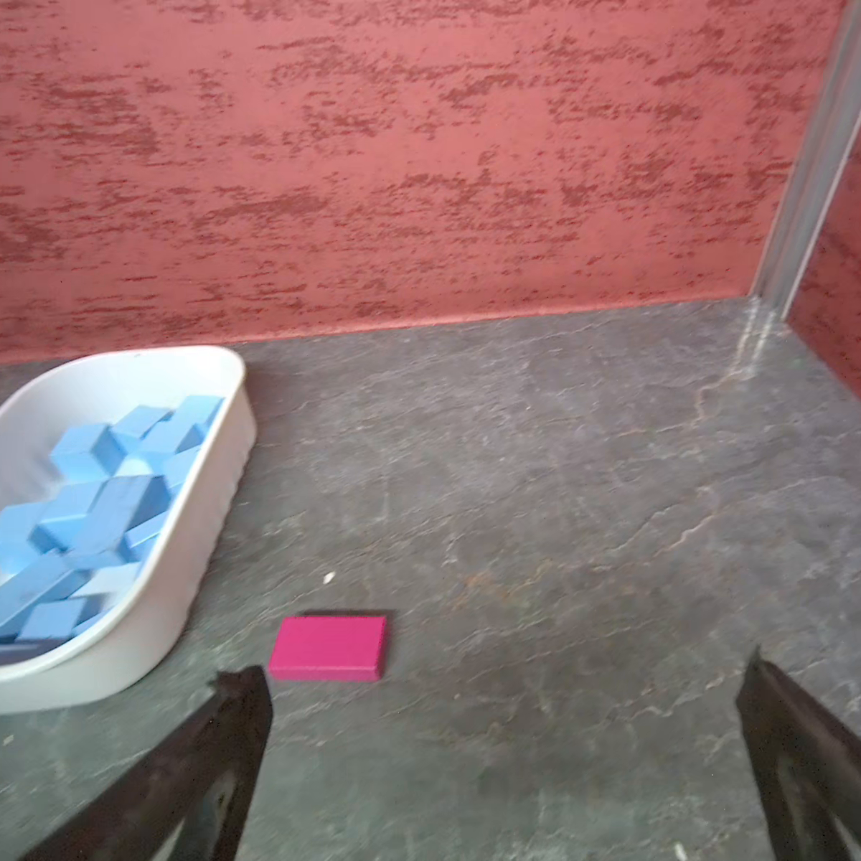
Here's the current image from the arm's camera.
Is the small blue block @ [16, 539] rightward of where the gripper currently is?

No.

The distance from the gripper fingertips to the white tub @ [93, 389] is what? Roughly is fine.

18 inches.

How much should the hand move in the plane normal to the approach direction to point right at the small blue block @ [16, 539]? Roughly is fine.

Left: 12 inches and down: 4 inches.

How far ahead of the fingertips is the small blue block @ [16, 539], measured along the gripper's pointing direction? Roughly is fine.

7 inches.

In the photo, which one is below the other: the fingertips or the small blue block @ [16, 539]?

The fingertips.

